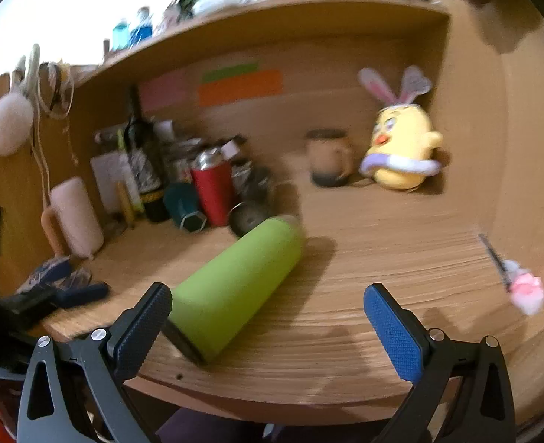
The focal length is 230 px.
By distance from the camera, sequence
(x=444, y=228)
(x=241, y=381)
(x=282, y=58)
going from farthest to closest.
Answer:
(x=282, y=58) > (x=444, y=228) > (x=241, y=381)

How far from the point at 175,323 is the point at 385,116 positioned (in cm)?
47.0

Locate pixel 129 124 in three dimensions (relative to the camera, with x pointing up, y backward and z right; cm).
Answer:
(19.3, -36.1, -28.0)

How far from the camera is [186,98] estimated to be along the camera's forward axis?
1.628ft

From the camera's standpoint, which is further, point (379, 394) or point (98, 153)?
point (98, 153)

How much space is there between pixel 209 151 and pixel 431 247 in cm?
36.3

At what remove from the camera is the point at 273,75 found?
45.3 centimetres

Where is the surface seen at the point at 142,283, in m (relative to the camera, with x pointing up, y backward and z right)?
(-0.086, -0.270, -0.177)

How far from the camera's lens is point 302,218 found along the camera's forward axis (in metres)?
0.380

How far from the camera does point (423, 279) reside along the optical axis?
209mm

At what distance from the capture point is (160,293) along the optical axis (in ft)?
0.315

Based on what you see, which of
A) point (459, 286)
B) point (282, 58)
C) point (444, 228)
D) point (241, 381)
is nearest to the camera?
point (241, 381)

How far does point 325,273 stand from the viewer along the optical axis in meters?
0.253

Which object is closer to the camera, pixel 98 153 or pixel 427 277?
pixel 427 277

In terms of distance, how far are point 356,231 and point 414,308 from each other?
155 millimetres

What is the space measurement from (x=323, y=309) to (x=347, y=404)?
99 mm

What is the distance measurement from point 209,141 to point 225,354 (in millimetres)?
506

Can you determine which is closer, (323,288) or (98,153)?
(323,288)

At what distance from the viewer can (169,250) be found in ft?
1.118

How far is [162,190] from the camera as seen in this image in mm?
426

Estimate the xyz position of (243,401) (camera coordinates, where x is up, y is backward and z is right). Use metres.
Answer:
(-0.136, -0.134, -0.021)

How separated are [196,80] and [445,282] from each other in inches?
24.73

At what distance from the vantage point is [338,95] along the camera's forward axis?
17.99 inches
